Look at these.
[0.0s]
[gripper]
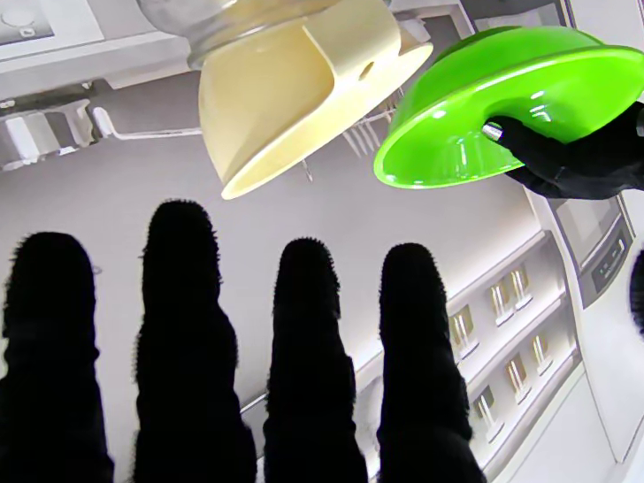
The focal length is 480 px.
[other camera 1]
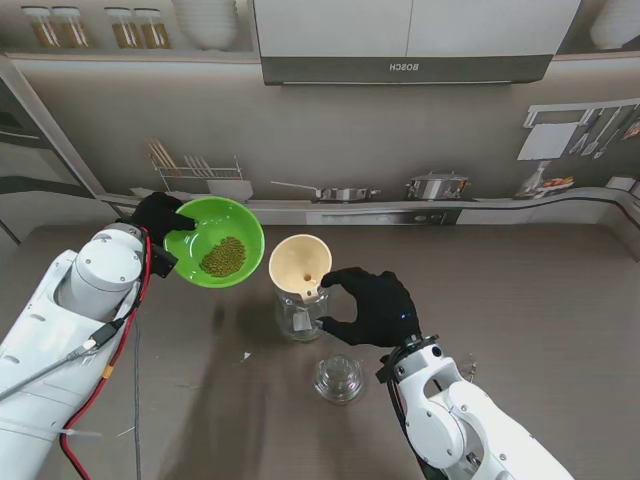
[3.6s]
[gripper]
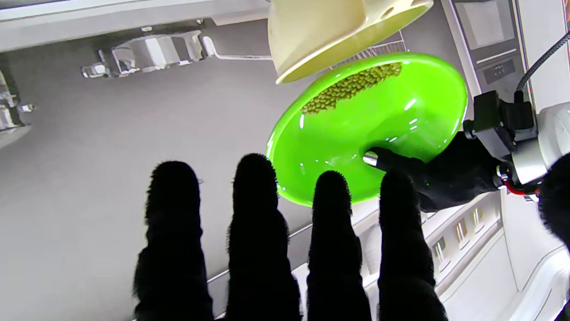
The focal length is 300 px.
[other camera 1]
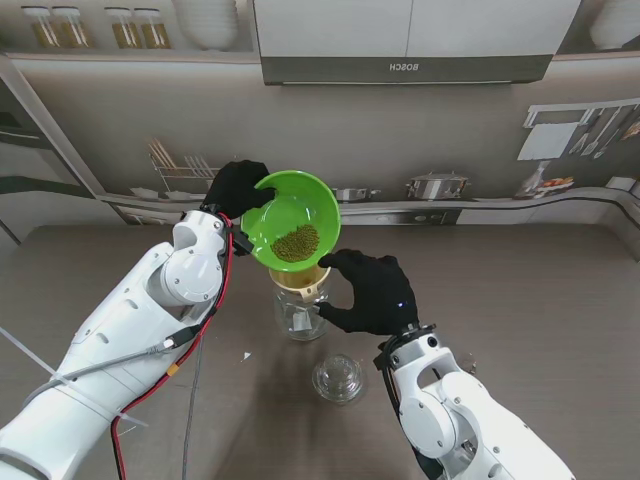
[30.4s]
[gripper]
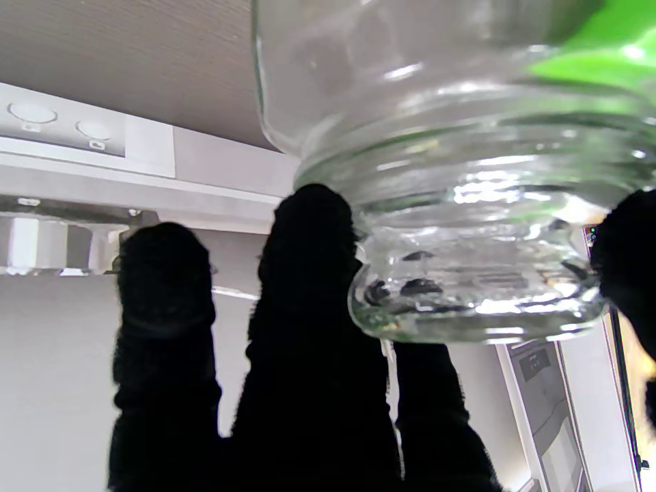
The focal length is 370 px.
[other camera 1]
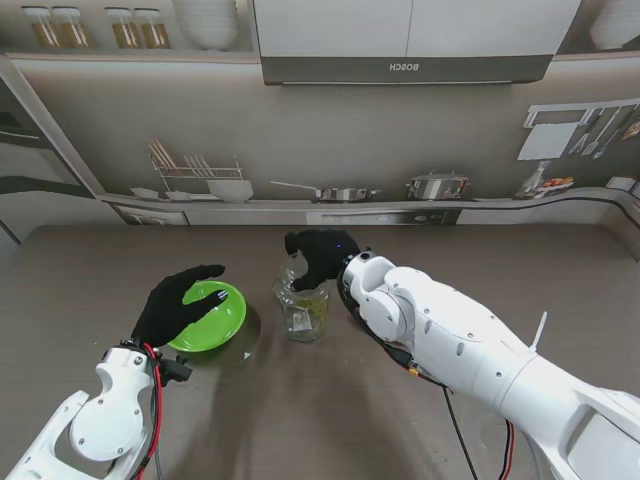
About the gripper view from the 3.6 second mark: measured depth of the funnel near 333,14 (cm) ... 15
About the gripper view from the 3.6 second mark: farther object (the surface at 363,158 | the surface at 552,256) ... surface at 552,256
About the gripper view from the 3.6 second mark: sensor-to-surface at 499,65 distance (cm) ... 78
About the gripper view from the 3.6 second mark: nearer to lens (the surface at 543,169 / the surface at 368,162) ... surface at 543,169
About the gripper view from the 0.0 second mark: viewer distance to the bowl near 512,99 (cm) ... 36
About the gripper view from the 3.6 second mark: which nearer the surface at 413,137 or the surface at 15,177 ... surface at 413,137
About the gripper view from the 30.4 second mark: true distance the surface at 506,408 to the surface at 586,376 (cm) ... 45
